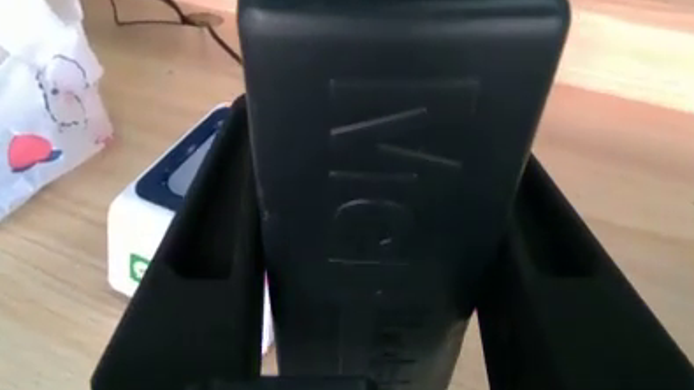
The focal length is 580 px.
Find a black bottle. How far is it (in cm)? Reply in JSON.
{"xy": [403, 28], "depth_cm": 5.5}
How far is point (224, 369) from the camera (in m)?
0.066
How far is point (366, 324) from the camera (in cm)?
9.3
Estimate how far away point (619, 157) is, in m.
0.452
